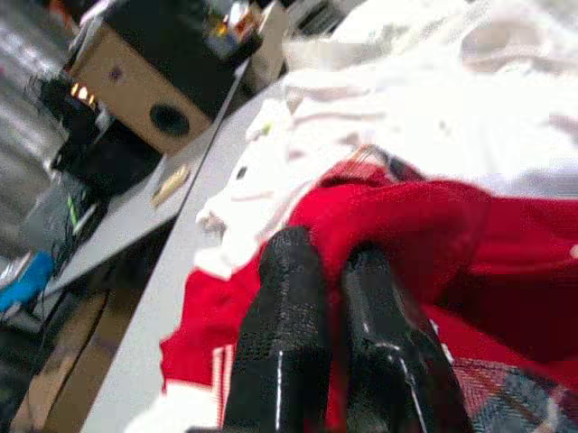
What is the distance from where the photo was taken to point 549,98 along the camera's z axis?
8.98 inches

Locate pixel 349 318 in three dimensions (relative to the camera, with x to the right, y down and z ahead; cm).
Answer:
(1.0, 1.8, 6.6)

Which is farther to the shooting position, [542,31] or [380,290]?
[542,31]

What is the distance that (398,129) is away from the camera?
0.282 meters

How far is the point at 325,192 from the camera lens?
97 millimetres

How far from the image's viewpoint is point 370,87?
334 mm

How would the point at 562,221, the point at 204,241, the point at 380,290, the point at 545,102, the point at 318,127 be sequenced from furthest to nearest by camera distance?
the point at 204,241, the point at 318,127, the point at 545,102, the point at 562,221, the point at 380,290

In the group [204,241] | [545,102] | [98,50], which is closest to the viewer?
[545,102]

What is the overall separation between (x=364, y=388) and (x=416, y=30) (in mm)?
425

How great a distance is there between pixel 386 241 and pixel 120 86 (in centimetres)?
102.0

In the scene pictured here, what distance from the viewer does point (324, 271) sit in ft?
0.241

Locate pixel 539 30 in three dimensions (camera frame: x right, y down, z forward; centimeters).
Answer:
(19.0, -14.6, 28.2)

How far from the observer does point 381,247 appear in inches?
3.16

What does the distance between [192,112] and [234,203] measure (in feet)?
1.698

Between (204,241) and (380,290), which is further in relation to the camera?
(204,241)

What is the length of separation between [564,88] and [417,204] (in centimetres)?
21.7

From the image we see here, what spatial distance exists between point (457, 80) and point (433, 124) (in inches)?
2.13

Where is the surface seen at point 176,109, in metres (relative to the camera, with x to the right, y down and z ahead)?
(-0.306, -0.289, 0.968)

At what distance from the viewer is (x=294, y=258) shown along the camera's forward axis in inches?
2.86

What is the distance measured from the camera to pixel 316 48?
0.385 m

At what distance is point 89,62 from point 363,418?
1.048 metres

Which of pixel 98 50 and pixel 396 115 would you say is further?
pixel 98 50

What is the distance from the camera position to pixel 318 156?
325mm
